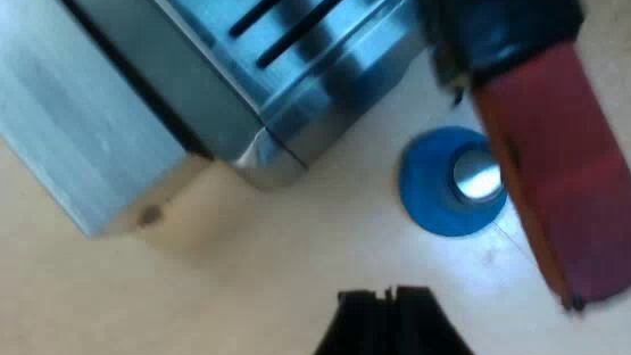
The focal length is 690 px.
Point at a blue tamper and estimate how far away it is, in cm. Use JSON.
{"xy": [453, 182], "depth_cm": 25.6}
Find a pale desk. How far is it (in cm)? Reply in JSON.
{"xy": [171, 351], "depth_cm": 32.1}
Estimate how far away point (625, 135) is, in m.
0.328
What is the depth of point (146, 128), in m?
0.272
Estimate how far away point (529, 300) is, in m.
0.324
